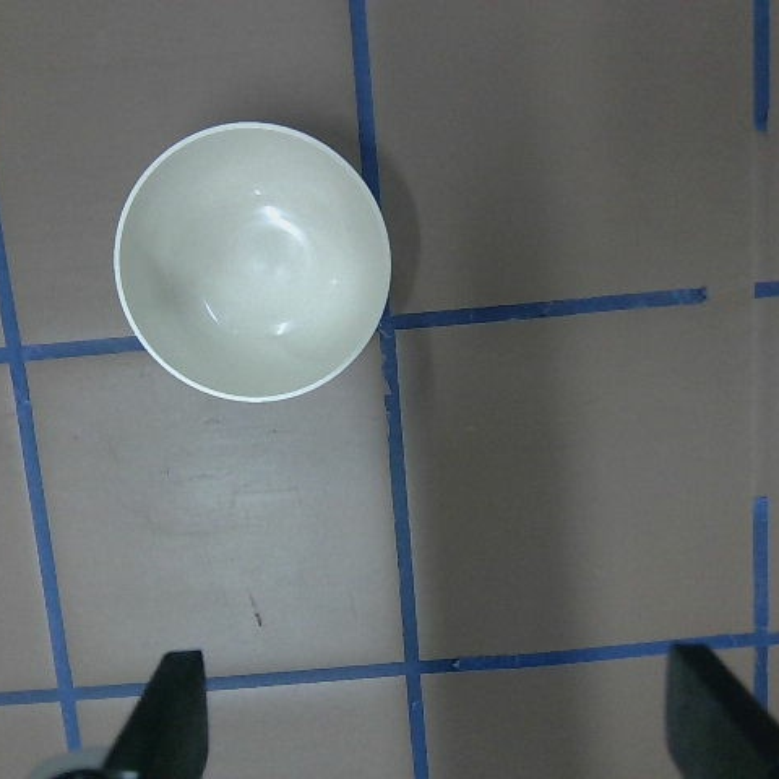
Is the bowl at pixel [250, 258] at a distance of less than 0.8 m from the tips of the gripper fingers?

yes

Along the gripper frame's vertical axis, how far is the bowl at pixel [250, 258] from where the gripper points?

0.105 m up

